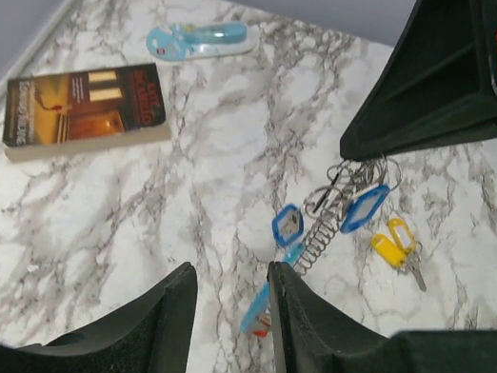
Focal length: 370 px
Compared with the blue tag seen at (360, 211), is the book seen at (89, 109) farther from the camera or closer to it?
Answer: farther
What horizontal direction, left or right, takes the book seen at (89, 109) to the blue tag seen at (360, 211) in this picture?
Answer: right
Which vertical direction in the frame gets the book seen at (89, 109) over to the blue tag seen at (360, 211)?
Answer: down
